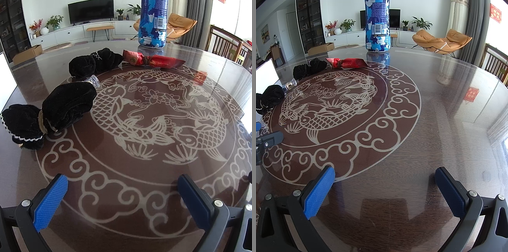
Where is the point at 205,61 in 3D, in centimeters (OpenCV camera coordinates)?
(26.2, -21.7, 33.5)

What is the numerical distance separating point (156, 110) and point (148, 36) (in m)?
0.286

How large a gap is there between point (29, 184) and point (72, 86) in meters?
0.113

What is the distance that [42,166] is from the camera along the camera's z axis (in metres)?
0.115

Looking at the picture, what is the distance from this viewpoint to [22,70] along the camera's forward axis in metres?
0.303

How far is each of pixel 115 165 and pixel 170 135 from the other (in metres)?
0.070

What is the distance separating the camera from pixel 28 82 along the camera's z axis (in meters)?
0.233

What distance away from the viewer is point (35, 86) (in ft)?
0.717

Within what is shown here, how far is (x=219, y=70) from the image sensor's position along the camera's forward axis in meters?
0.304

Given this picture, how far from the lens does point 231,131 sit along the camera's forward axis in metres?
0.153

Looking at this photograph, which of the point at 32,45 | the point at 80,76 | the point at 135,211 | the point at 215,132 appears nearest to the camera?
the point at 135,211

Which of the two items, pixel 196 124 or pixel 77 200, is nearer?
pixel 77 200

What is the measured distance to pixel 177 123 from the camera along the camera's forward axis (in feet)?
0.515

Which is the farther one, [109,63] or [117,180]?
[109,63]

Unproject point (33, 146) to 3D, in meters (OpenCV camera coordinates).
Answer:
(-0.097, 0.020, 0.111)

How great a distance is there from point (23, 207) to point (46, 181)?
2.27 inches

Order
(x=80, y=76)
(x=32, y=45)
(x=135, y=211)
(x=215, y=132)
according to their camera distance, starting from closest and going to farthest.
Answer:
(x=135, y=211) < (x=215, y=132) < (x=80, y=76) < (x=32, y=45)

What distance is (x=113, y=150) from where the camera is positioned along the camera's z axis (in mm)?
131

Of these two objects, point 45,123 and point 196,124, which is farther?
point 196,124

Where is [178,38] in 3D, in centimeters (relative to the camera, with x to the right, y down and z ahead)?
(110.9, -186.4, 214.4)

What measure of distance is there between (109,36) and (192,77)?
2.562m

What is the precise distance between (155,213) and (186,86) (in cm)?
21.1

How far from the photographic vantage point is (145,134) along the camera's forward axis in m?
0.145
